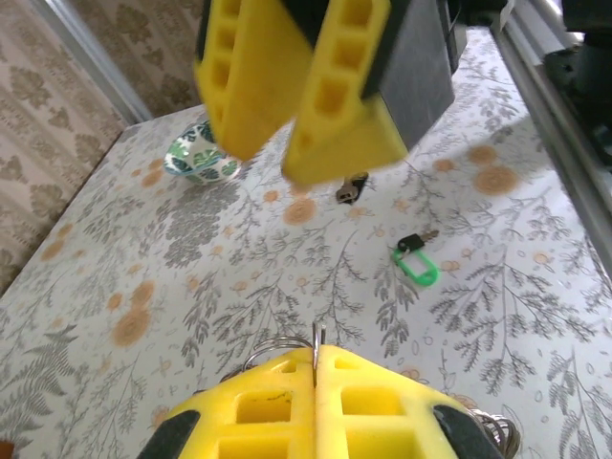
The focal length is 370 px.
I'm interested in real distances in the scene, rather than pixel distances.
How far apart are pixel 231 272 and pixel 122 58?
23.14 inches

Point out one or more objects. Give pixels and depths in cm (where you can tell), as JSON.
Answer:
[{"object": "dark key", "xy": [351, 188], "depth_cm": 41.0}, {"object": "green key", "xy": [414, 266], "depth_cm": 32.3}, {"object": "keyring", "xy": [316, 339]}]

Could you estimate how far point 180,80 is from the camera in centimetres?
75.8

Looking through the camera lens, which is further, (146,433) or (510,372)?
(146,433)

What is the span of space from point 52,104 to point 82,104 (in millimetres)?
65

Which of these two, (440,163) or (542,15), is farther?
(542,15)

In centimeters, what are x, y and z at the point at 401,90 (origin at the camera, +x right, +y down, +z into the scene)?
(2.6, -3.9, 10.3)

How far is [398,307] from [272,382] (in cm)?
24.6

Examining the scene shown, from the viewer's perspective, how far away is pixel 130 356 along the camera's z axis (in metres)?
0.37

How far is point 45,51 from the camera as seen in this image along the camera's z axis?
2.149 feet

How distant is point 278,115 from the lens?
0.15m

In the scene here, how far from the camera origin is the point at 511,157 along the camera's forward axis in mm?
367

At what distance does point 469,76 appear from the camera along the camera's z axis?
0.48 meters

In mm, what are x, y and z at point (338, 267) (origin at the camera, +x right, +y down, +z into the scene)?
(28, 35, 352)

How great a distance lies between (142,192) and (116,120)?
0.31 meters

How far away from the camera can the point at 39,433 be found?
0.34m

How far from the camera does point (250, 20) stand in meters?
0.12

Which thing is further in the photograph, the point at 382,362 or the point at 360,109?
the point at 382,362
